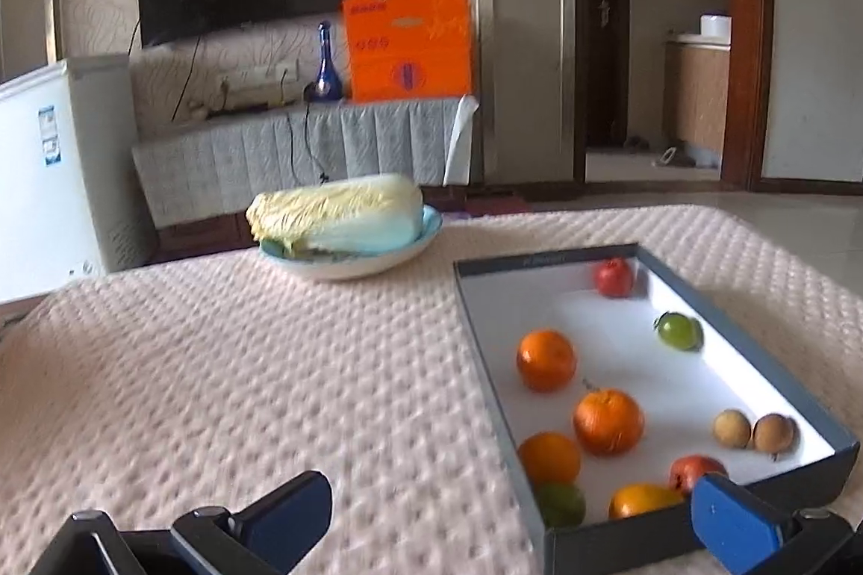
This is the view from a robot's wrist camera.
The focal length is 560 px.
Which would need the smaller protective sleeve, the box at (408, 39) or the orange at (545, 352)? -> The orange
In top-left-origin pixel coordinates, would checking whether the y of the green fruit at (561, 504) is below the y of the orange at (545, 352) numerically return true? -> No
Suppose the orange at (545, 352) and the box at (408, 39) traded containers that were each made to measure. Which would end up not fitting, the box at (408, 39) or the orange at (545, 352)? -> The box
